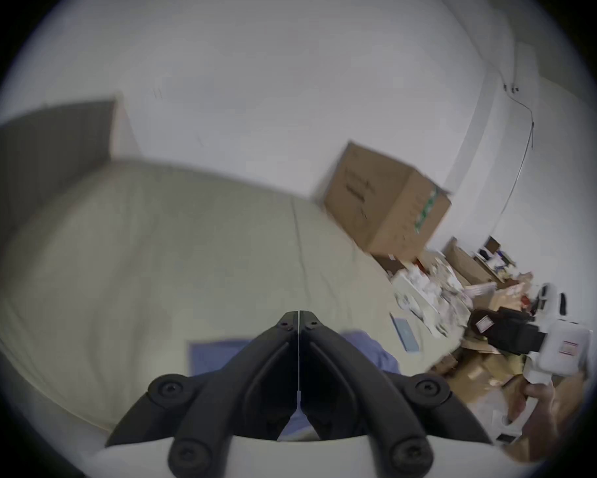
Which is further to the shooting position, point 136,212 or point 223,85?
point 223,85

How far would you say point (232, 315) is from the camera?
366 millimetres

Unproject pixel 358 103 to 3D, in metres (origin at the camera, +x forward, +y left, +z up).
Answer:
(1.000, -0.403, 0.910)

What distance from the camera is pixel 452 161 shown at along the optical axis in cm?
153.6

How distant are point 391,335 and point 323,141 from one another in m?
1.14

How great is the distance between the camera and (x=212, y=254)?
488mm

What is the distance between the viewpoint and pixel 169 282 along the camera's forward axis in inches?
13.88

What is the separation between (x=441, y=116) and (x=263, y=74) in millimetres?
1626

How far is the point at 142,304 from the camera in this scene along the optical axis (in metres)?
0.28

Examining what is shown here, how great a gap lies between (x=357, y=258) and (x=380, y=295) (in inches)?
8.81

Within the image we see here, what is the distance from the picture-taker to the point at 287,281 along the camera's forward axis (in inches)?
21.01

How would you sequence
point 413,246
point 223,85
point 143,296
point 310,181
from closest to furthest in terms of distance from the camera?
point 143,296 < point 223,85 < point 413,246 < point 310,181

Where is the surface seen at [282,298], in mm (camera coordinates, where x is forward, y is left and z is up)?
(471, 42, -155)

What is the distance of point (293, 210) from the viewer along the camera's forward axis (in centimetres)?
103.1

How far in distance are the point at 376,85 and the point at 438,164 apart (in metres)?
1.12

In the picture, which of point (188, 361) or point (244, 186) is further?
point (244, 186)

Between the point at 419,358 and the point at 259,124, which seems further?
the point at 259,124

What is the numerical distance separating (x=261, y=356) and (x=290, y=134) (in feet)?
3.89

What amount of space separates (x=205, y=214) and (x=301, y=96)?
0.88m

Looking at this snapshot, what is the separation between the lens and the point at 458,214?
6.372ft

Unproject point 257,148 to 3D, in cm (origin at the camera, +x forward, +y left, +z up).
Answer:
(102.1, 24.9, 54.6)

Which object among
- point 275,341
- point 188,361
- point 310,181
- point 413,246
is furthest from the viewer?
point 310,181

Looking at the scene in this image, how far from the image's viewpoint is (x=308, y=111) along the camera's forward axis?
3.184 ft
